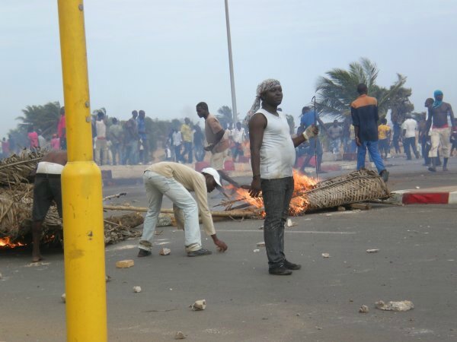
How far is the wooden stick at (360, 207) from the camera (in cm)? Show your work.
Endpoints: (349, 207), (371, 206)
Real size: about 32.4 cm
Size in pixels = sqrt((371 - 349)^2 + (207 - 206)^2) = 22 px
Focal length: about 760 px
Distance from the camera = focal length * real size / size in pixels = 760 * 32.4 / 22 = 1119.3 cm
